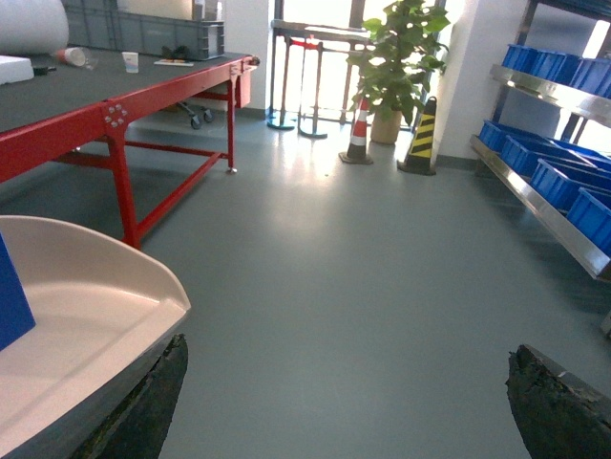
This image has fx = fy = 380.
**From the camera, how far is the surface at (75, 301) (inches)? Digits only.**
11.5

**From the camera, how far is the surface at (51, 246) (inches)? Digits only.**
11.8

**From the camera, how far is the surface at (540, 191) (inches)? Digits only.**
85.9

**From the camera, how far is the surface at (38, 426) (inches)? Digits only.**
7.8

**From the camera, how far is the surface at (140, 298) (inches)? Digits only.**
11.8

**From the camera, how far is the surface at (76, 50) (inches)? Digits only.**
69.7

